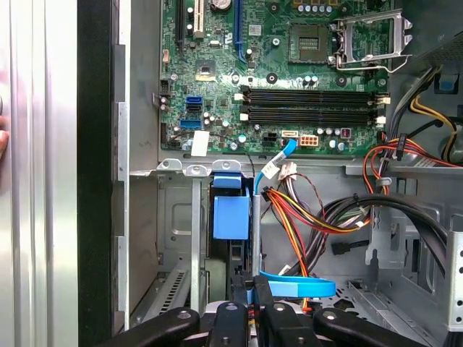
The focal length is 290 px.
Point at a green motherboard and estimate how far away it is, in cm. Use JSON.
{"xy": [248, 71], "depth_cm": 30.5}
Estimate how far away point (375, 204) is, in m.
0.263
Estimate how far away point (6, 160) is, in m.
0.329
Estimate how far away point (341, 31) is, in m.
0.298
